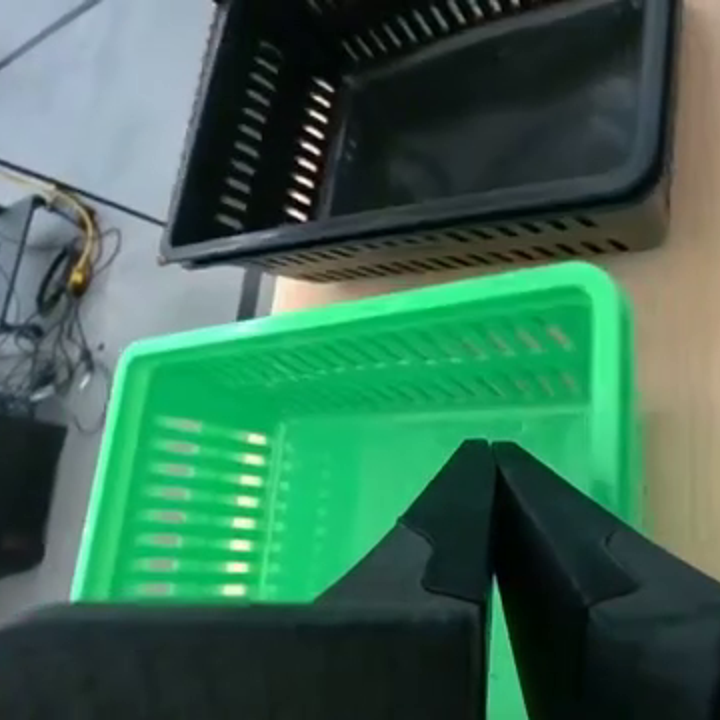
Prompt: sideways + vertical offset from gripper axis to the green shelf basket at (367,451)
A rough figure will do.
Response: It's 0.03 metres left and 0.04 metres down.

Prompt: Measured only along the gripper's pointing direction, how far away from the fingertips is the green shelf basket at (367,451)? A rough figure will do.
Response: I'd say 0.08 metres.

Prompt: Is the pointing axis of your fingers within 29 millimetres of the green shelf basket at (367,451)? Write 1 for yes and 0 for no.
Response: 0

